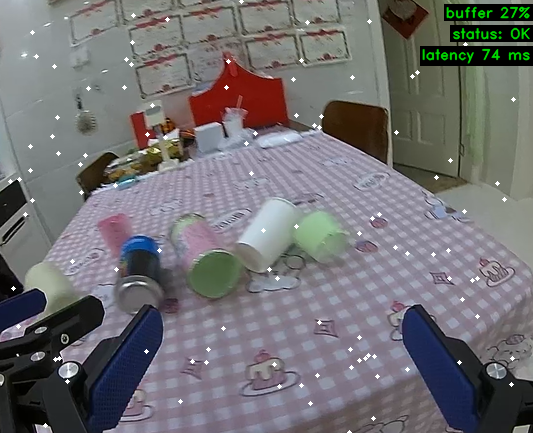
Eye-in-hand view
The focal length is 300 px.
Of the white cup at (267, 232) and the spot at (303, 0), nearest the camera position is the white cup at (267, 232).
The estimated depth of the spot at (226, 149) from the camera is 99.1 cm.
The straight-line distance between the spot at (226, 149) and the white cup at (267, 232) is 67.1 cm.
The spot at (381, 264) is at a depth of 36.2 cm.
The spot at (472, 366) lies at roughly 6.3 cm from the camera.
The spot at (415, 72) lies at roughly 200.5 cm from the camera.
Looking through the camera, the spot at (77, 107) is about 122.6 cm away.
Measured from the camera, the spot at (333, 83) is 146.6 cm away.
